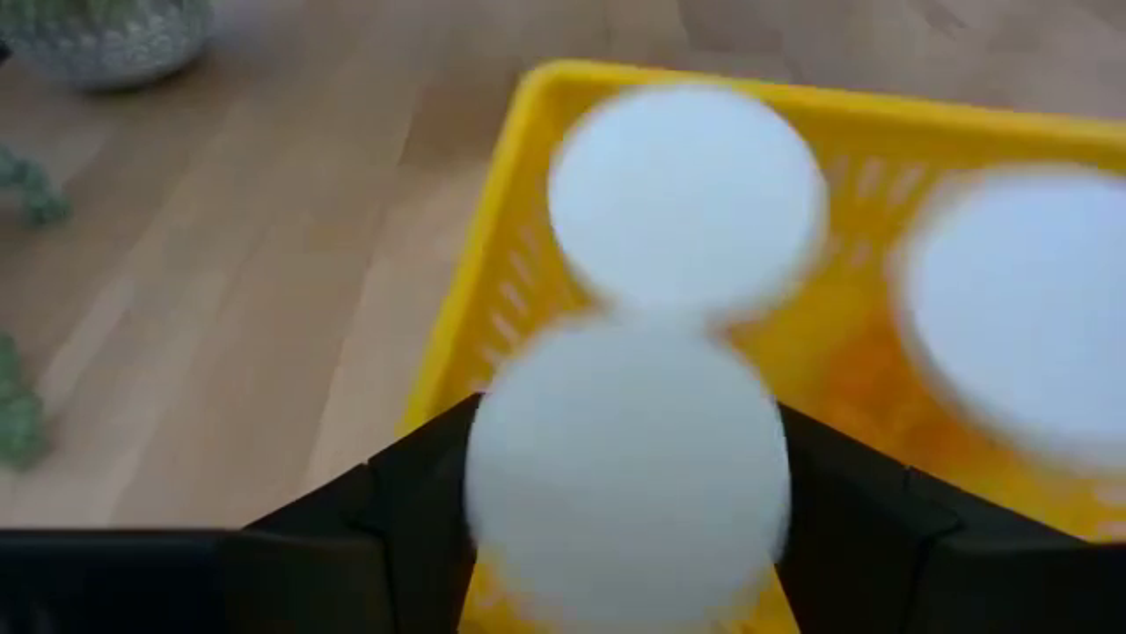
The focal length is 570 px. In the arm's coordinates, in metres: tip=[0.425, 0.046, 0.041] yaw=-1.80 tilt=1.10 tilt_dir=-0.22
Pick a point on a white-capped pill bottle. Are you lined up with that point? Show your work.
White-capped pill bottle: at (625, 467)
Going straight down, the gripper lands at: (621, 421)
Offset right in the picture ≈ -0.002 m
Offset up in the picture ≈ -0.022 m
Picture right, in the arm's axes = (cos(yaw), sin(yaw)) = (cos(-1.80), sin(-1.80)) = (-0.227, -0.974)
Picture up, in the arm's axes = (-sin(yaw), cos(yaw)) = (0.974, -0.227)
Move = offset right × picture right + offset up × picture up = -0.002 × (-0.227, -0.974) + (-0.022) × (0.974, -0.227) = (-0.021, 0.007) m
Target = tip + move = (0.425, 0.046) + (-0.021, 0.007) = (0.404, 0.053) m
Length of the move = √((-0.021)² + 0.007²) = 0.022 m
Lined up (within 0.02 m)? 0.022 ≥ 0.02, so no
